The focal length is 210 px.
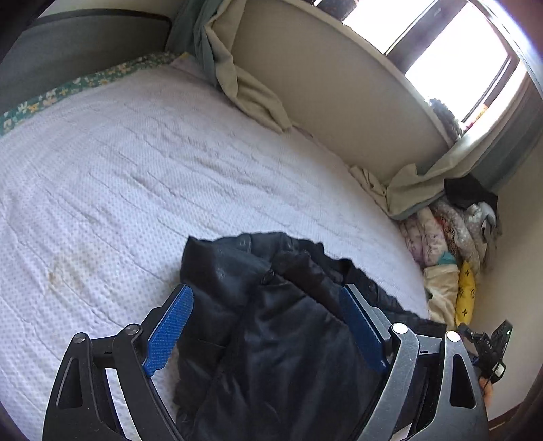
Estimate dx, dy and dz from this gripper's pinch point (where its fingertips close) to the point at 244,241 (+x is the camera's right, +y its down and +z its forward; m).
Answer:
(-0.024, -0.021, 0.126)

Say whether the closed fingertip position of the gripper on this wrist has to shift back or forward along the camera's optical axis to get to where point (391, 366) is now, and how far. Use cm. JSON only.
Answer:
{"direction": "back", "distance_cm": 8.2}

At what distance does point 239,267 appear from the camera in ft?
0.643

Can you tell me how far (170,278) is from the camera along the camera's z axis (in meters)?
0.218

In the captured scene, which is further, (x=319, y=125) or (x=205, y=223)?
(x=319, y=125)

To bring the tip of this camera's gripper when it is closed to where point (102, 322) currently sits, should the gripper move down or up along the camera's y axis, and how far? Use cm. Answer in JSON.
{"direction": "down", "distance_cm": 5.6}

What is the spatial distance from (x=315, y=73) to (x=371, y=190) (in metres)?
0.573

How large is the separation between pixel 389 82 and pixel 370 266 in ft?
2.561

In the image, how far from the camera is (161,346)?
69 mm

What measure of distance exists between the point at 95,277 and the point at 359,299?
239 mm

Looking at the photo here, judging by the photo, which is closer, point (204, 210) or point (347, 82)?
point (204, 210)

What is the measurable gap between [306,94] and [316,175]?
0.418 metres

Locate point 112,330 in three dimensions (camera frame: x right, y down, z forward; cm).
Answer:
(-14.9, 9.8, 14.5)

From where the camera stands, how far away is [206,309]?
0.165 meters

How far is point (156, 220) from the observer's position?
0.253 m

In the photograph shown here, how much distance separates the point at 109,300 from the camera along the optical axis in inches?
6.33

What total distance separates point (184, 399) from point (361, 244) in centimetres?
53.7

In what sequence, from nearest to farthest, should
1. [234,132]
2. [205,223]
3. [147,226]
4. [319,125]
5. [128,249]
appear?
1. [128,249]
2. [147,226]
3. [205,223]
4. [234,132]
5. [319,125]

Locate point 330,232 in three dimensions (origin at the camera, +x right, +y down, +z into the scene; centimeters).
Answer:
(15.8, 0.5, 48.2)

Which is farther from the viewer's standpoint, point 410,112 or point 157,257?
point 410,112

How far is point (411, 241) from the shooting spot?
2.522 feet

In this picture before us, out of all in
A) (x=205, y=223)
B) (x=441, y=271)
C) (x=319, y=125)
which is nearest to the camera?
(x=205, y=223)

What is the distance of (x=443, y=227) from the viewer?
2.259 ft

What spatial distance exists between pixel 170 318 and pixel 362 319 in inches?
3.43

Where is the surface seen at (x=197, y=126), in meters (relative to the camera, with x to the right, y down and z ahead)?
(-0.163, -0.252, 0.440)

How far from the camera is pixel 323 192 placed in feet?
1.900

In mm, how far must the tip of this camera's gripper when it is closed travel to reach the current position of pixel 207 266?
73
